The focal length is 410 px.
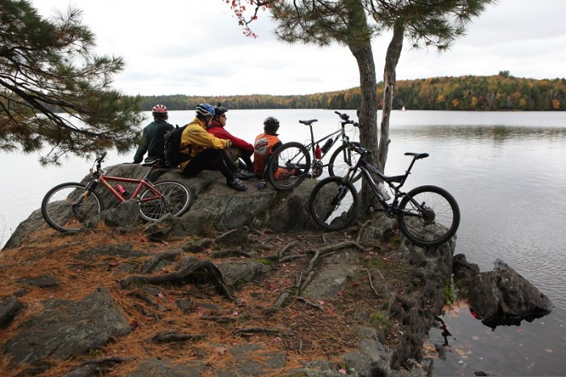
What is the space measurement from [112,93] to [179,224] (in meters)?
2.29

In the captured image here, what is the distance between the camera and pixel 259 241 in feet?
22.8

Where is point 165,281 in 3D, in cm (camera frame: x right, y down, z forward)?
(-136, 107, 470)

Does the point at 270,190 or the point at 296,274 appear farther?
the point at 270,190

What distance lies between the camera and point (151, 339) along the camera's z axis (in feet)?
11.7

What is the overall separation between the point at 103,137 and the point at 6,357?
166 inches

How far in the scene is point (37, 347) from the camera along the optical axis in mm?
3076

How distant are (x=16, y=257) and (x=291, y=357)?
3.88 metres

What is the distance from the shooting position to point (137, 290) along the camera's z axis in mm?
4332

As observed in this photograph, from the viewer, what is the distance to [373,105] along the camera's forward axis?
8.40 m

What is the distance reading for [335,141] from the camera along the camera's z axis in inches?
326

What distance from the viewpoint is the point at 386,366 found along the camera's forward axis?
3.81 m

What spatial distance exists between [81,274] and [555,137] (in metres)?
39.5

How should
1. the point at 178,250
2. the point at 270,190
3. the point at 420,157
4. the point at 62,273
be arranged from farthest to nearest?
the point at 270,190 > the point at 420,157 > the point at 178,250 > the point at 62,273

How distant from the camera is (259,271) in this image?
18.5 feet

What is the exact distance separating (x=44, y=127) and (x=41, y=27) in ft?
6.16

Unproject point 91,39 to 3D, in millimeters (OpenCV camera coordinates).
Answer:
(-2724, -2125, 5777)

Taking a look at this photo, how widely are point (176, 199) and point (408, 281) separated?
416 cm

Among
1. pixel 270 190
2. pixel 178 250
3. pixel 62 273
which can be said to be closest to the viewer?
pixel 62 273

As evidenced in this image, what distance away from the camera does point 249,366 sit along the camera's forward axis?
333cm

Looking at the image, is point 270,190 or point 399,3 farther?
point 270,190

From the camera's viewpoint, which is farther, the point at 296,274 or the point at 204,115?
the point at 204,115

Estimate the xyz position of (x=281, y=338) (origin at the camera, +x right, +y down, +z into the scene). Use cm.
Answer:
(-1, 145, 392)
